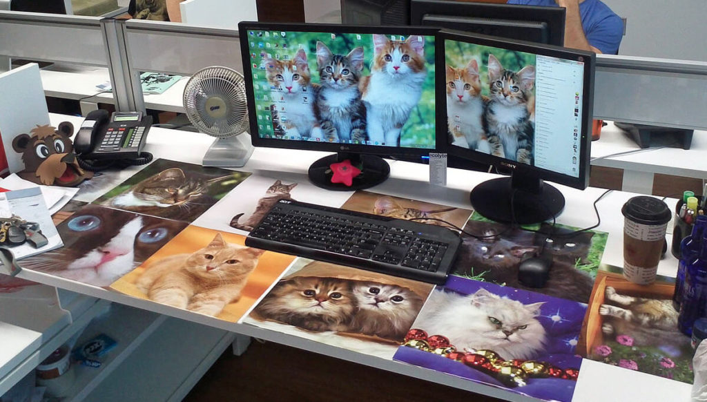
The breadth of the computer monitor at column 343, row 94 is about 47 centimetres.
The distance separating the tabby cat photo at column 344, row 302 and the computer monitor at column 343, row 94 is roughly 56 centimetres.
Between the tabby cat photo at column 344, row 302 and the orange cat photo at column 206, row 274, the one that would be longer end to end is the orange cat photo.
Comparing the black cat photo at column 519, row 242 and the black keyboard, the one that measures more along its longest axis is the black keyboard.
